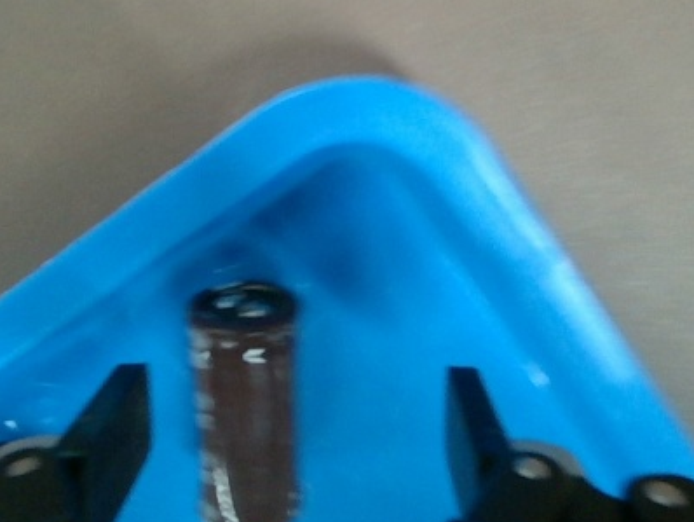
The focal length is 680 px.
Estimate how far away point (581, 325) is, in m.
0.155
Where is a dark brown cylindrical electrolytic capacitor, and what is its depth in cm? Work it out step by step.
Pixel: (241, 323)
Opposite edges: (197, 412), (291, 410)
Apparent size = sqrt((291 - 197)^2 + (412 - 410)^2) = 94 px
Actual size: about 2.3 cm
Distance from the camera = focal length * actual size / apparent size = 680 * 2.3 / 94 = 16.6 cm
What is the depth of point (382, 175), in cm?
17.7
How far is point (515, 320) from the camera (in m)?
0.175
